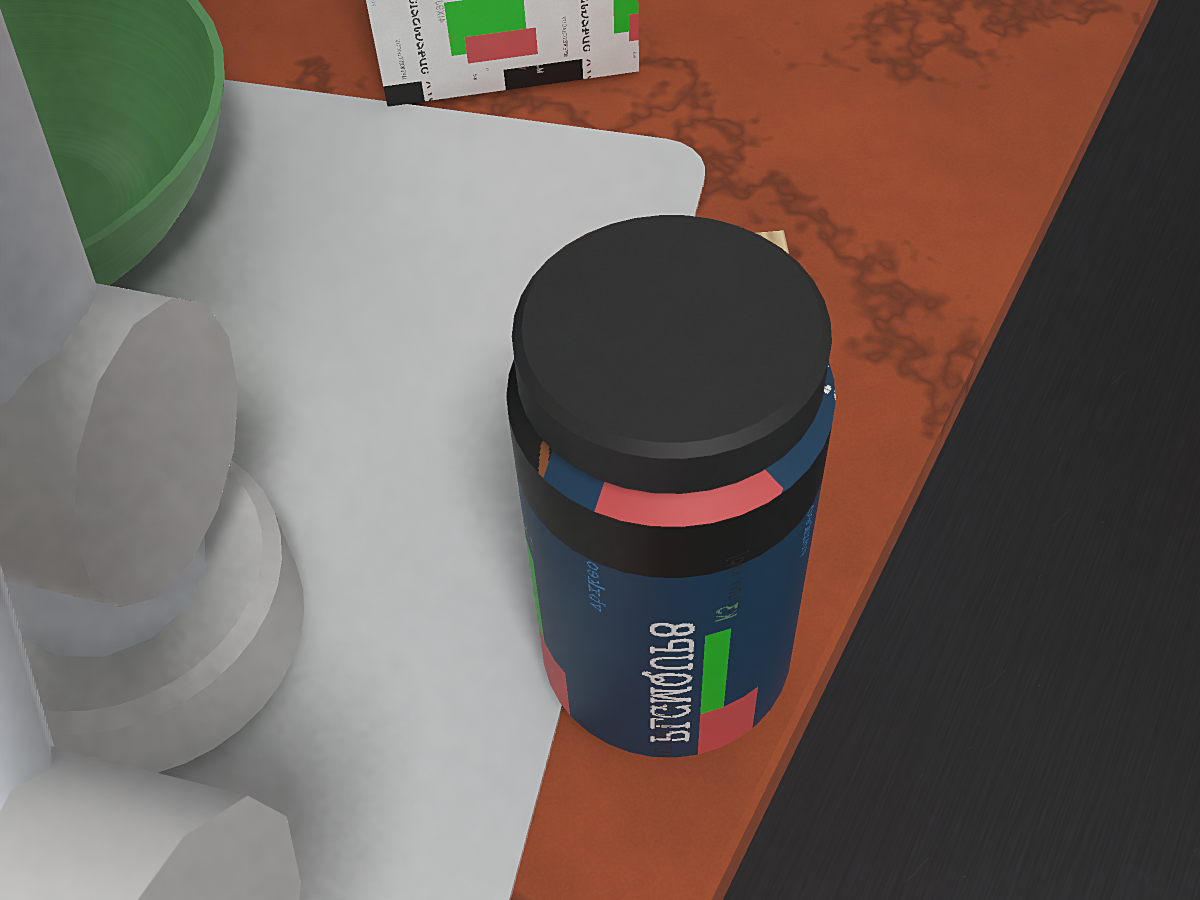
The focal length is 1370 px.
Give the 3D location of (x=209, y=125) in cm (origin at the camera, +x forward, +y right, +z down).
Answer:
(40.8, -11.6, -9.7)

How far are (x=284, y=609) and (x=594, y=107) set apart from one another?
9.09 inches

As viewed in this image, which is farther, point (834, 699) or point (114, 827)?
point (834, 699)

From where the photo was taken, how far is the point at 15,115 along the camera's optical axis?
0.235m

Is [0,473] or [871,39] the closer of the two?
[0,473]

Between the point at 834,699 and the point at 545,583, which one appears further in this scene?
the point at 834,699

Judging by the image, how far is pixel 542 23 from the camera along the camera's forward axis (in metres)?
0.475

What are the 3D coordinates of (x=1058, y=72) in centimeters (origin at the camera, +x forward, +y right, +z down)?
(49.5, 16.5, -13.6)

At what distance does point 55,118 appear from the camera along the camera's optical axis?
1.584ft

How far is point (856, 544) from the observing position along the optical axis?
1.254 ft

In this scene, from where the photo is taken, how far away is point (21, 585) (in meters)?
0.301

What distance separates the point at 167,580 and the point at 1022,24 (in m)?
0.379

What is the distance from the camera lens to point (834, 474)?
0.396m

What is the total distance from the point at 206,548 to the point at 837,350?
0.647 feet

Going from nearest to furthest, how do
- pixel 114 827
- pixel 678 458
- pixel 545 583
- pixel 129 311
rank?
pixel 114 827
pixel 678 458
pixel 129 311
pixel 545 583

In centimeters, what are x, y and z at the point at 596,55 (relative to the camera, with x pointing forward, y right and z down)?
(49.0, -0.1, -14.1)

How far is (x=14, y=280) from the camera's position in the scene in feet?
0.806

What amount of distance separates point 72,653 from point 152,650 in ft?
0.061

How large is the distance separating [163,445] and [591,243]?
0.099 m

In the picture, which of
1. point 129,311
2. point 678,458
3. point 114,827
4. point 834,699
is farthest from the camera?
point 834,699

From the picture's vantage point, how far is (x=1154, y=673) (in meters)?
1.223

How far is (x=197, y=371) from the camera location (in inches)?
11.58
